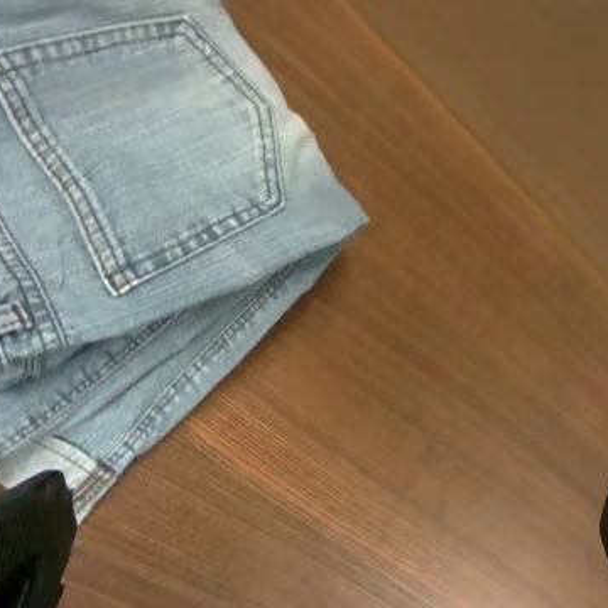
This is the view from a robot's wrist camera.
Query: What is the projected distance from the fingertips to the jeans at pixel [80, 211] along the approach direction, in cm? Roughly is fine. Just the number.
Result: 18
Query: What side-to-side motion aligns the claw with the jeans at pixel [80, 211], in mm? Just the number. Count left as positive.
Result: 126
